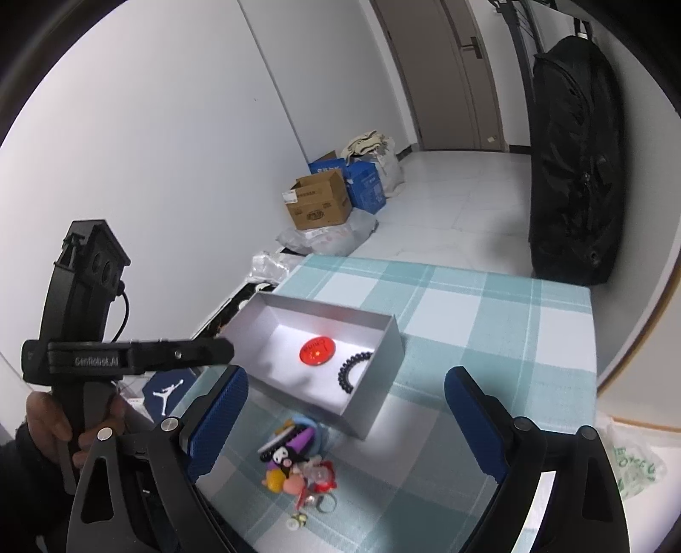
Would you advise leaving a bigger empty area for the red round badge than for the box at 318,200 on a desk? No.
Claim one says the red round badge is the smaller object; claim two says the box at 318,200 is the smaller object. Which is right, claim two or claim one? Claim one.
